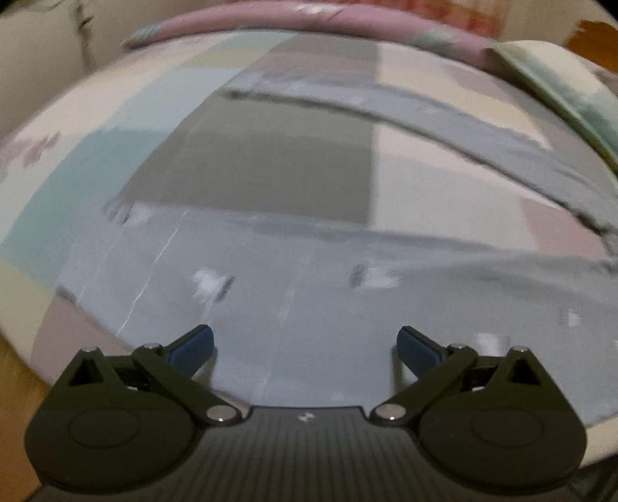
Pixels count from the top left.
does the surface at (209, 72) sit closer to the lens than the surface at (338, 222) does No
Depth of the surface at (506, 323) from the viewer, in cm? Approx. 16.7cm
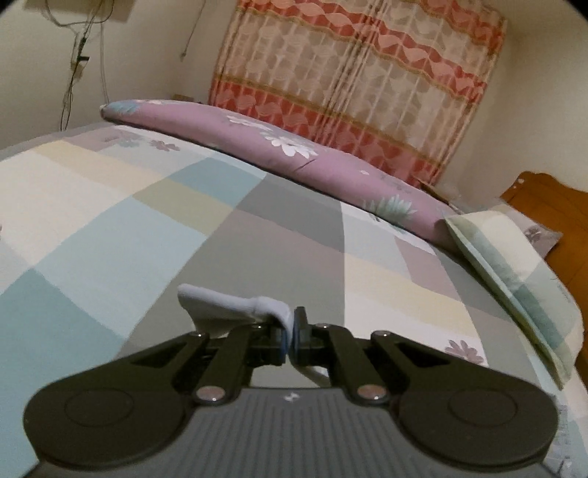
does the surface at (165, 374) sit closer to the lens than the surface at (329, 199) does Yes
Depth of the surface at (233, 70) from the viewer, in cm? Approx. 201.1cm
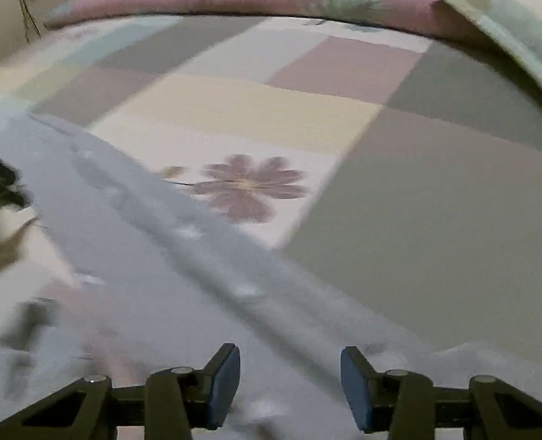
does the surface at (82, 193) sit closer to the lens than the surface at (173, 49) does Yes
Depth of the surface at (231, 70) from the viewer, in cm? Approx. 58.0cm
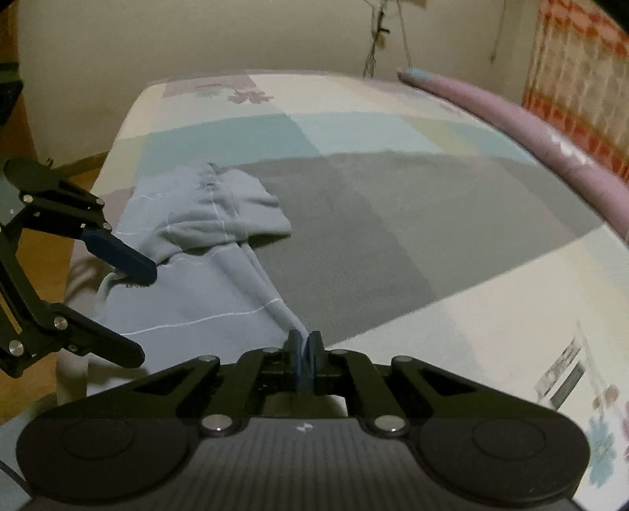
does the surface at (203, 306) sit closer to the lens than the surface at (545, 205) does Yes
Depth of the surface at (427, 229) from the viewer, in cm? Approx. 26.6cm
